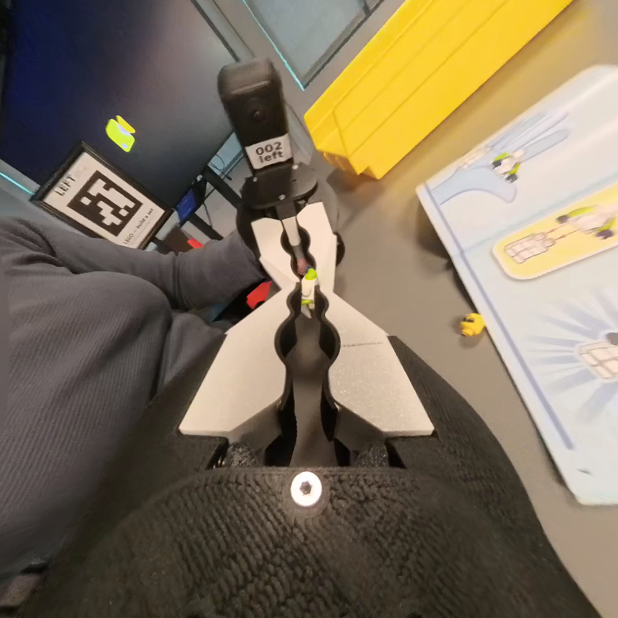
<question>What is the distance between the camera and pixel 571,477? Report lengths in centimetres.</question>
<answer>Approximately 8.9 centimetres.</answer>
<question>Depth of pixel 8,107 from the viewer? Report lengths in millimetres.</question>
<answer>Approximately 1482 millimetres.</answer>
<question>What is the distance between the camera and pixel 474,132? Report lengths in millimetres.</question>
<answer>Approximately 255 millimetres.</answer>
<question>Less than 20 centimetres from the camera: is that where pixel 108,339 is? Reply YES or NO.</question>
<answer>NO.</answer>
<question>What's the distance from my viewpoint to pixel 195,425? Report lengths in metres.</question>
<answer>Approximately 0.066 metres.</answer>
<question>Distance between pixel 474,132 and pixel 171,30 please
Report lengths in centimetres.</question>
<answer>Approximately 160.3 centimetres.</answer>
